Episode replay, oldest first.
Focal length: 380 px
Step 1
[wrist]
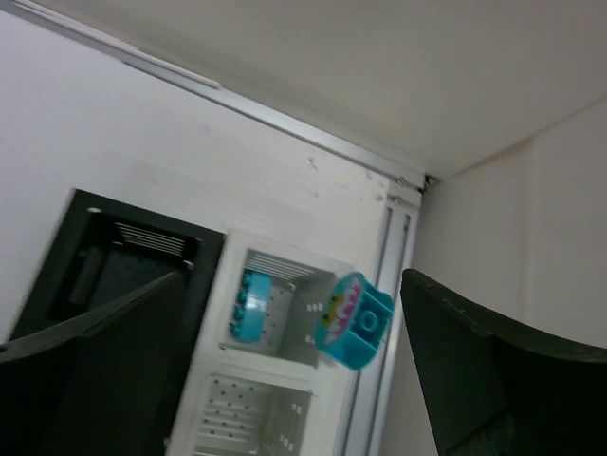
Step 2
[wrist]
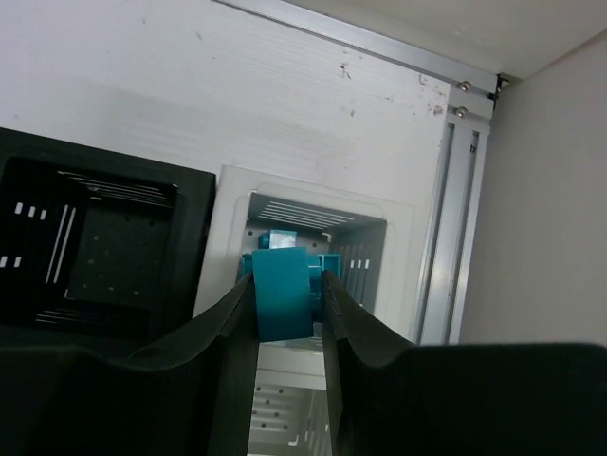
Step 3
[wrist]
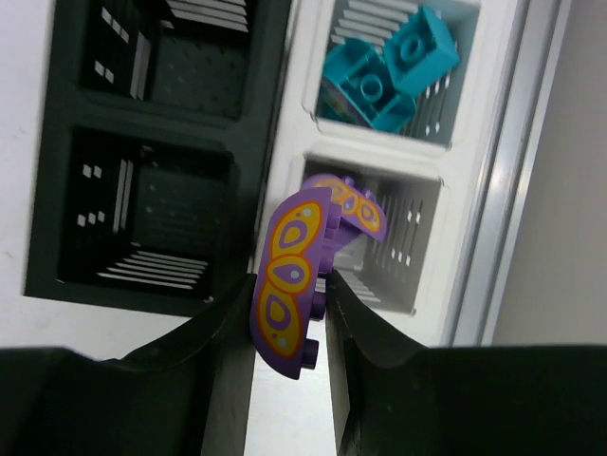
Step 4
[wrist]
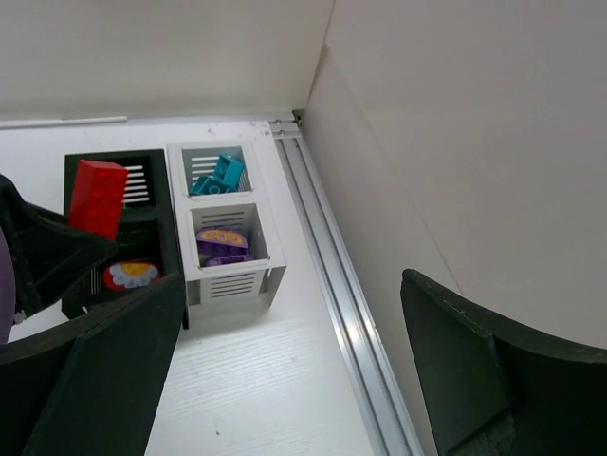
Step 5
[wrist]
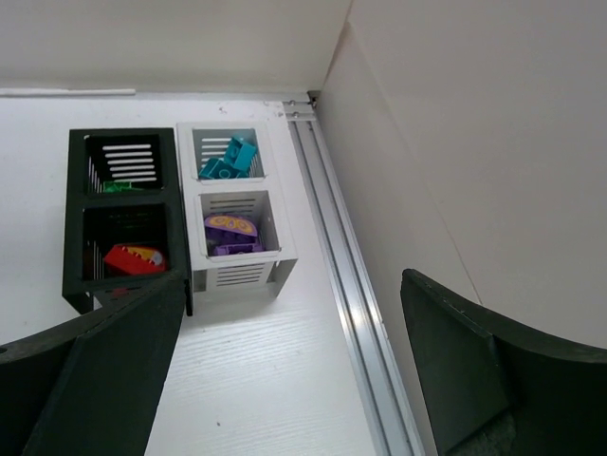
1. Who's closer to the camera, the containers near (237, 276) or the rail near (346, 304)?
The containers.
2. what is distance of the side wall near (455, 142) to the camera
40.3 cm.
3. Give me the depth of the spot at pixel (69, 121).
55.3 cm.
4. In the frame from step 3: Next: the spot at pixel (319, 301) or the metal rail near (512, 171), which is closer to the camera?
The spot at pixel (319, 301).
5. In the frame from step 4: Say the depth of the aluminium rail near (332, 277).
57.8 cm.
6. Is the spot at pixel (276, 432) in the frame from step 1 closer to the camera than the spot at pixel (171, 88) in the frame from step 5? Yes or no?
Yes.
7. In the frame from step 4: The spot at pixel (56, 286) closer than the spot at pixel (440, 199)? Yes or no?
Yes.
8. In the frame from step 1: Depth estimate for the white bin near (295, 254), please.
29.6 cm.
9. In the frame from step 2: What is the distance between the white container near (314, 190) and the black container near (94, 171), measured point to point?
10.5 cm.
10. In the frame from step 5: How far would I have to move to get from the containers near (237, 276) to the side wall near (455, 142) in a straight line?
28.2 cm.
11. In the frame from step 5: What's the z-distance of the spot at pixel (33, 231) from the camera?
46.5 cm.
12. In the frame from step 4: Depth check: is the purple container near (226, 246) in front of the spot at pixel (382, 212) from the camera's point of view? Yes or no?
Yes.
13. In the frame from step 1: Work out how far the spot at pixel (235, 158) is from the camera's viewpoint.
43.6 cm.
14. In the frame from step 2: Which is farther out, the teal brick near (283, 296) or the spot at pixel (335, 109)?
The spot at pixel (335, 109).
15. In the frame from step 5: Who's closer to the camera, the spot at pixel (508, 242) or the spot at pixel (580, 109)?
The spot at pixel (580, 109).
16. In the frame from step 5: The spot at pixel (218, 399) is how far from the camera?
42.6 cm.
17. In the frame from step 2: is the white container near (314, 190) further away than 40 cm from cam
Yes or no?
No.
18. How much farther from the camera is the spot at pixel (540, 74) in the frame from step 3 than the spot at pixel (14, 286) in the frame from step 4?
12.9 cm.
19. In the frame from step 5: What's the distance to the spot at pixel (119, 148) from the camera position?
42.5 cm.
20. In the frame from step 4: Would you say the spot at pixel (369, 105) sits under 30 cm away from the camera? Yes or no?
No.
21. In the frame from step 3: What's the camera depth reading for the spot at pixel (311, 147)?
18.7 cm.
